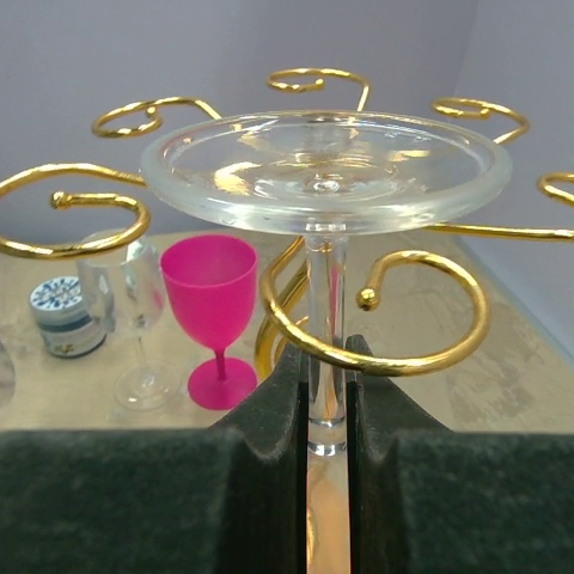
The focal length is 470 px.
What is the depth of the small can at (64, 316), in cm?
51.0
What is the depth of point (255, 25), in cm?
63.5
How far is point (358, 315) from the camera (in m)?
0.62
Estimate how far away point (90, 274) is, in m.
0.38
